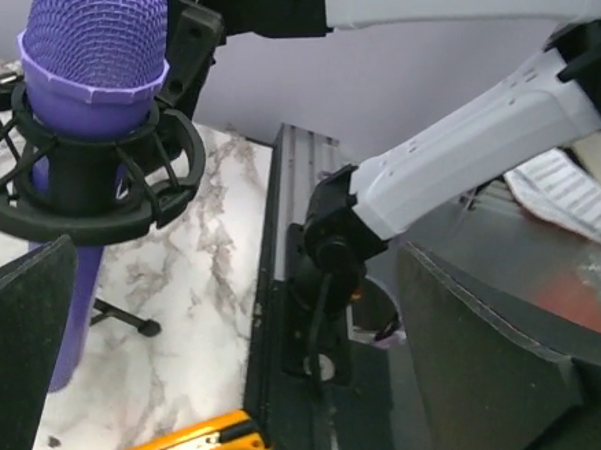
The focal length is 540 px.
Which word, right or left, makes 'the purple mic is not to the ___ of the gripper' false from the camera's view?
Answer:
left
As a diptych made by cutting this image in two, which panel omits the purple mic, right or left?
Answer:
right
